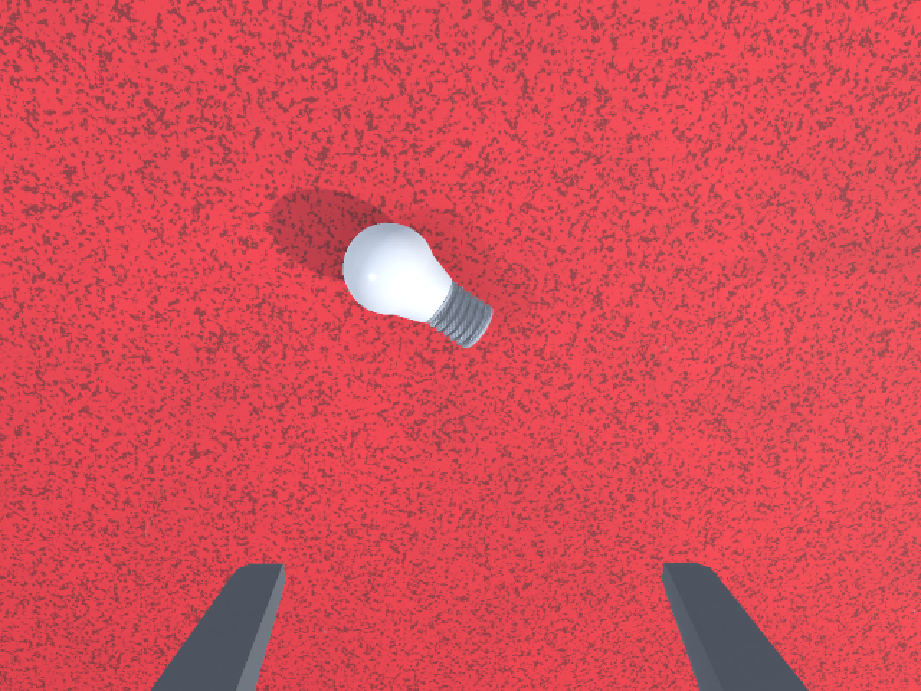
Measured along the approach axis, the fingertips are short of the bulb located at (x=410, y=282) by 4.2 inches.
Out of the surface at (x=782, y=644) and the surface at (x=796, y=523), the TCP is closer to the surface at (x=796, y=523).
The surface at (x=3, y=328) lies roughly 7.9 inches from the fingertips.
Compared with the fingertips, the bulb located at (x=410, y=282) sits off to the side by 0.6 inches to the left.
